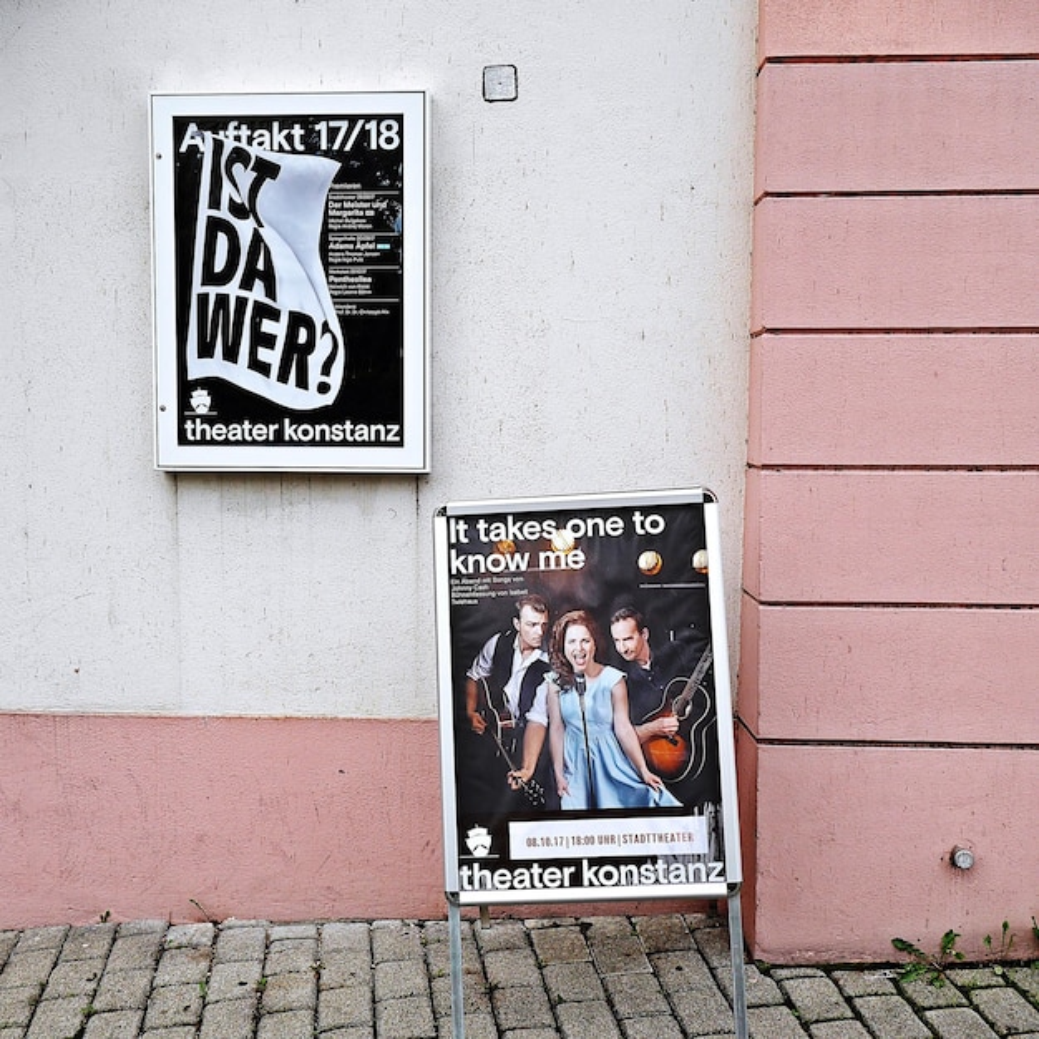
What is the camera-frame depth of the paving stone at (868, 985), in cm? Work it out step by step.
Edges: (831, 977), (893, 976)
True size parallel to the image plane ≈ 19.2 cm
Size in the image = √((893 − 831)² + (977 − 976)²) = 62 px
Focal length ≈ 1130 px
Depth = focal length × true size ÷ size in the image = 1130 × 19.2 ÷ 62 = 349.9 cm
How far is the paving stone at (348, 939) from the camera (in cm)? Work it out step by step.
Edges: (321, 938), (369, 936)
True size parallel to the image plane ≈ 16.0 cm
Size in the image = √((369 − 321)² + (938 − 936)²) = 48 px
Depth = focal length × true size ÷ size in the image = 1130 × 16.0 ÷ 48 = 376.7 cm
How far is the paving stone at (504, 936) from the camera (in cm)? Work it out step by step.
Edges: (473, 938), (527, 932)
True size parallel to the image plane ≈ 18.2 cm
Size in the image = √((527 − 473)² + (938 − 932)²) = 54 px
Depth = focal length × true size ÷ size in the image = 1130 × 18.2 ÷ 54 = 380.9 cm
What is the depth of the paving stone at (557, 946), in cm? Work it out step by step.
Edges: (533, 947), (586, 942)
True size parallel to the image plane ≈ 17.4 cm
Size in the image = √((586 − 533)² + (947 − 942)²) = 53 px
Depth = focal length × true size ÷ size in the image = 1130 × 17.4 ÷ 53 = 371.0 cm
